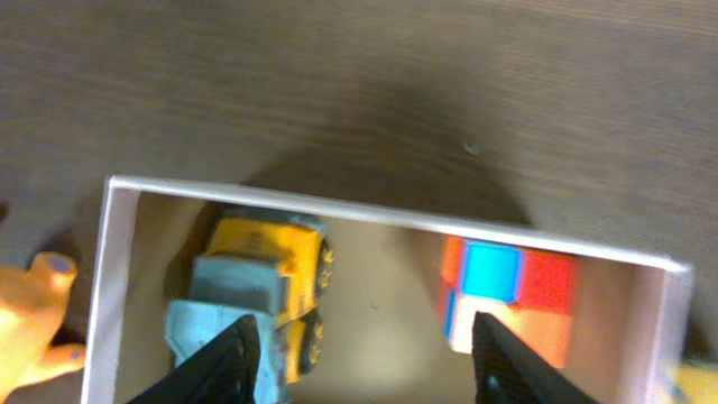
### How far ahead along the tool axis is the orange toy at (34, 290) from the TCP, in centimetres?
around 8.8 cm

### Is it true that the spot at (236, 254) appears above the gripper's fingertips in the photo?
yes

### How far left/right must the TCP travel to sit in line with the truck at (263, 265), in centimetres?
left 3.9 cm

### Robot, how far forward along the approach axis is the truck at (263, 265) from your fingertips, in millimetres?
around 57 mm

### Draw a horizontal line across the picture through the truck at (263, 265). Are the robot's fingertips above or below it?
below

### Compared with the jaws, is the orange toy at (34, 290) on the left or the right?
left

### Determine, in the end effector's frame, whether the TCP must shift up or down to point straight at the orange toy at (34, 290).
down

